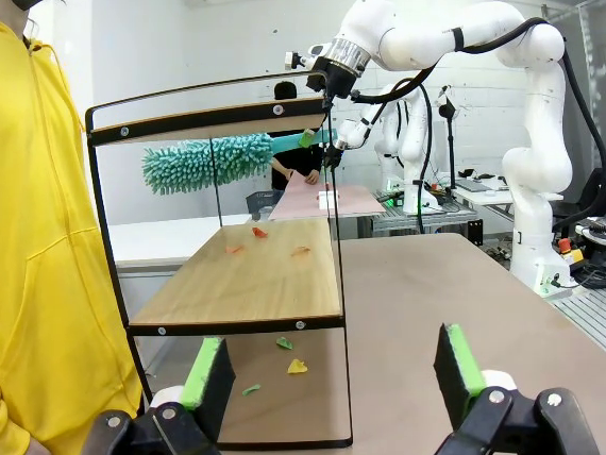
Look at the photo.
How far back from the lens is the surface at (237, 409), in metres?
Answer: 0.43 m
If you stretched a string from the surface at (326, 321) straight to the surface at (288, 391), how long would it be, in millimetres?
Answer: 195 mm
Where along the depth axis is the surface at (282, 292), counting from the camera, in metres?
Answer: 0.37 m
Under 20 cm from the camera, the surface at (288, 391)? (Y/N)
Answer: N
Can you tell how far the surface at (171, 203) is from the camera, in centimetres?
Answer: 272 cm
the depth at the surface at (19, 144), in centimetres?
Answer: 38 cm
